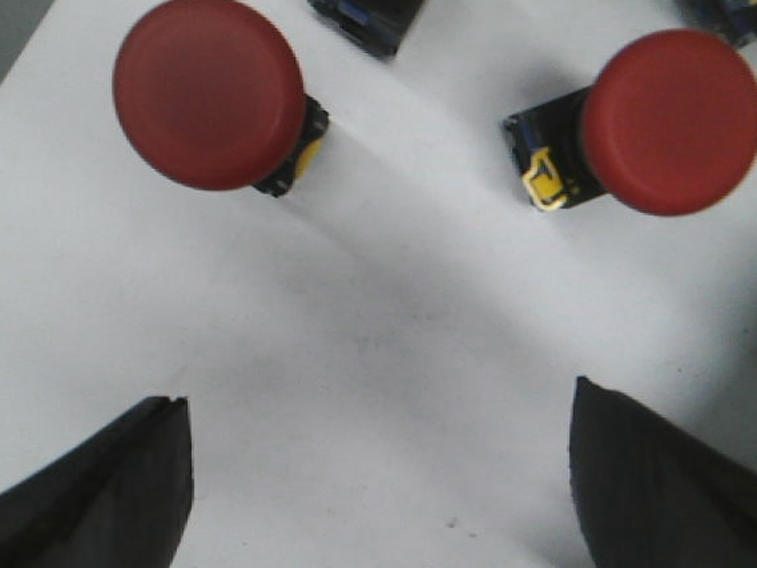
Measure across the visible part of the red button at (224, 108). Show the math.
Physical size ≈ 3.8 cm
Edge pixels: (138, 22), (279, 163)
Apparent size = √((279 − 138)² + (163 − 22)²) = 199 px
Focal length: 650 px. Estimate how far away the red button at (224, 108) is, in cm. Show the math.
Distance from the camera = focal length × physical size ÷ apparent size = 650 × 3.8 ÷ 199 = 12.4 cm
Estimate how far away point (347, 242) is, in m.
0.212
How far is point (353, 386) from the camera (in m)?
0.219
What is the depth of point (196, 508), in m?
0.222
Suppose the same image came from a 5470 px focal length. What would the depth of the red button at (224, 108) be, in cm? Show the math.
Distance from the camera = focal length × physical size ÷ apparent size = 5470 × 3.8 ÷ 199 = 104.5 cm
